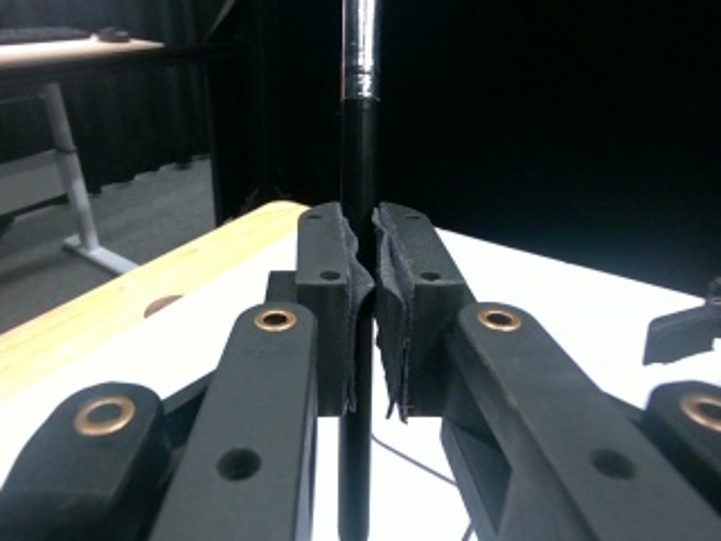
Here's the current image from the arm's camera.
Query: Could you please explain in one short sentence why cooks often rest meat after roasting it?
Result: Resting helps the meat keep more of its juices when it is sliced.
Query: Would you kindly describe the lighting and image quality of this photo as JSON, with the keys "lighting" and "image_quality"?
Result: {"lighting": "bright tabletop against a dark background", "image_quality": "slightly soft and grainy"}
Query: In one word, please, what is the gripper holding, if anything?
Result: Rod
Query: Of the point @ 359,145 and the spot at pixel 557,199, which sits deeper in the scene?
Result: The spot at pixel 557,199.
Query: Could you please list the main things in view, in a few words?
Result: Black gripper, black-and-silver rod, white tabletop, desk, dark curtain, cable
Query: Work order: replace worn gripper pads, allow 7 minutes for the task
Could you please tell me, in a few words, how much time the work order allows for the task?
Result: 7 minutes
